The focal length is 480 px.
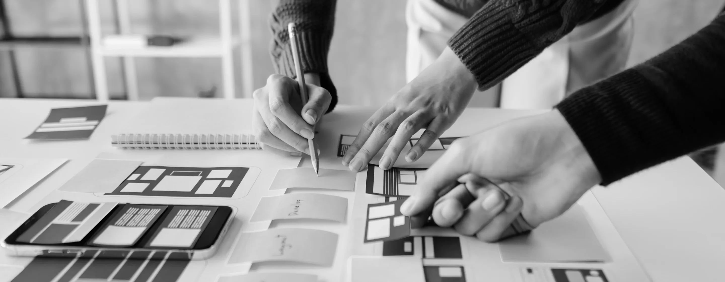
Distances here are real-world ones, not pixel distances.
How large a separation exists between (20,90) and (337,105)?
2.46m

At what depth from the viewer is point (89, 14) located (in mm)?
2127

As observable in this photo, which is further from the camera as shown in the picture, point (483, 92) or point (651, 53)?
point (651, 53)

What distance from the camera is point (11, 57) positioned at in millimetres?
2641

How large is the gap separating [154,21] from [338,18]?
38.1 inches

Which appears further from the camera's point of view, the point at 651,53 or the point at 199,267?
the point at 651,53

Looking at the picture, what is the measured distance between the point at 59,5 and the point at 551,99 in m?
2.52

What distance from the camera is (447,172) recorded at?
0.57m

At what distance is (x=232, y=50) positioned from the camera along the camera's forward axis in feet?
7.66

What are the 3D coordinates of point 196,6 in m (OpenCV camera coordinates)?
(-0.83, -0.68, 2.42)

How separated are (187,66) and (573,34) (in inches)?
80.9

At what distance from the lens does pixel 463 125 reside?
95 centimetres

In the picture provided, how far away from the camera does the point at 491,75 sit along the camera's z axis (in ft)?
2.82

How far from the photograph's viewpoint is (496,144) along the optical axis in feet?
1.76

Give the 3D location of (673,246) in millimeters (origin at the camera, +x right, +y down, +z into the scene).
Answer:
(355, 121, 550)

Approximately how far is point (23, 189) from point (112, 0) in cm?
208

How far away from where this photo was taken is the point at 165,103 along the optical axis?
109 cm

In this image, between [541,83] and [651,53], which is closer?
[541,83]

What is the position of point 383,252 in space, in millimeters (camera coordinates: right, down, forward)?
(23, 123, 529)

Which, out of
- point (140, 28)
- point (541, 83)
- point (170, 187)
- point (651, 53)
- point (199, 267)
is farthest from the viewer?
point (140, 28)

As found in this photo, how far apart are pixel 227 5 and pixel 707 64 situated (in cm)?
187

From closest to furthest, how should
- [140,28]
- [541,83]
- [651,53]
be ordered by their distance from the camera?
[541,83] < [651,53] < [140,28]

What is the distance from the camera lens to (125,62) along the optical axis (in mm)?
2504
